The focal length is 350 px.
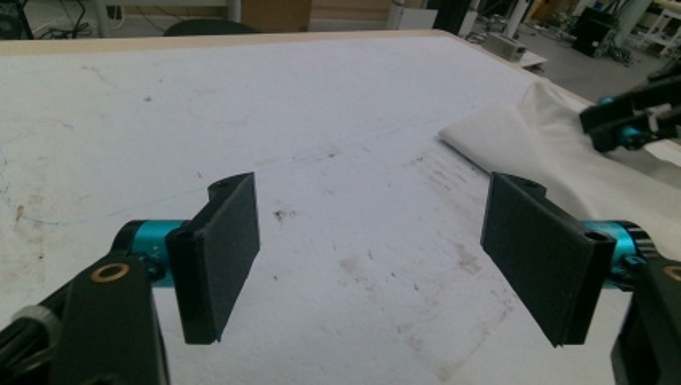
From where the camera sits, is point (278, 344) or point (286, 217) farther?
point (286, 217)

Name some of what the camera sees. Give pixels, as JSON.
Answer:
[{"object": "cloth", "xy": [532, 132]}]

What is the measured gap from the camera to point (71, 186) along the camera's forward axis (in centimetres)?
19.2

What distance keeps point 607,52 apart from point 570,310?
469.8 centimetres

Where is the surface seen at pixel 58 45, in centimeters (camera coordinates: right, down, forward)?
(-24.9, -13.0, 30.6)

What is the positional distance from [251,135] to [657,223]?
1.071 ft

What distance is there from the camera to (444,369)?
0.16m

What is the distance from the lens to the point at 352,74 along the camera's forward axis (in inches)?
15.40

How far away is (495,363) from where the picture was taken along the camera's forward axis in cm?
16.5

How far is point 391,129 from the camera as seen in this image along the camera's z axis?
315mm

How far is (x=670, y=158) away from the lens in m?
0.40

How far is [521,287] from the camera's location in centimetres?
9.0

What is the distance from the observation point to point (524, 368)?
0.543ft

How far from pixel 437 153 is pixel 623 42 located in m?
4.63

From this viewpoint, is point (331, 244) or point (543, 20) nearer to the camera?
point (331, 244)

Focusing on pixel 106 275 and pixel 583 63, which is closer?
pixel 106 275

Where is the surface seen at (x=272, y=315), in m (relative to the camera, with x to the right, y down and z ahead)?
(-0.032, 0.057, 0.161)

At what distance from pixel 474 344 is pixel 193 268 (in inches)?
5.92
